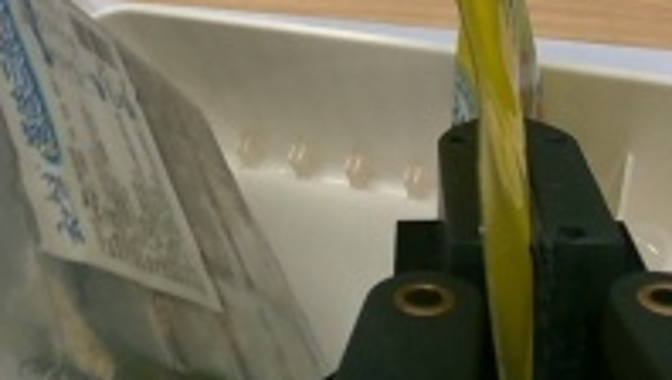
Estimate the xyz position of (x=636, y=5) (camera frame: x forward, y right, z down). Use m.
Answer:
(0.342, 0.148, -0.091)

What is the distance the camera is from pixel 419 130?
0.26m

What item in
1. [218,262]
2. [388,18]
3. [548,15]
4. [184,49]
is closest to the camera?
[218,262]

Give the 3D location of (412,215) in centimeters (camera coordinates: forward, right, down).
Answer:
(29.7, 3.1, 1.0)

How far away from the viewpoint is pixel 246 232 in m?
0.23

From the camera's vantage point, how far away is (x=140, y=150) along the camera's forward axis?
0.611ft

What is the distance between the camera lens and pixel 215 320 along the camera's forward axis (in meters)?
0.17

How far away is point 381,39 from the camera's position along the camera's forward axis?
228 mm

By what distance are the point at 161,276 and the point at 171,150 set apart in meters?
0.06

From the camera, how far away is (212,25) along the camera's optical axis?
0.25 m

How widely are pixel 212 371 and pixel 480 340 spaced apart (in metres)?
0.10

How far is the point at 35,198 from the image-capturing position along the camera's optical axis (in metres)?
0.13

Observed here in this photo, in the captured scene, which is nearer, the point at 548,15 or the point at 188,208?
the point at 188,208

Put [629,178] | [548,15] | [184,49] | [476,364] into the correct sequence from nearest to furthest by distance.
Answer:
[476,364], [629,178], [184,49], [548,15]

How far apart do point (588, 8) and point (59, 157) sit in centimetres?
28.0

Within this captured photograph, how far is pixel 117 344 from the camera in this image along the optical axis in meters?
0.13

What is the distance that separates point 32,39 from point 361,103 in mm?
124

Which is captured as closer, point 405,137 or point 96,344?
point 96,344

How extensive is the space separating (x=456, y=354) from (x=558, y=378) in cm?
2.0

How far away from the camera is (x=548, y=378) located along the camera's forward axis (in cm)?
7.9

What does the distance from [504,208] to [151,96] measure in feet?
0.53

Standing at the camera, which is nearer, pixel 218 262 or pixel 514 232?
pixel 514 232

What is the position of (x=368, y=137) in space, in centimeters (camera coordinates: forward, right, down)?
(28.1, 1.3, -2.0)
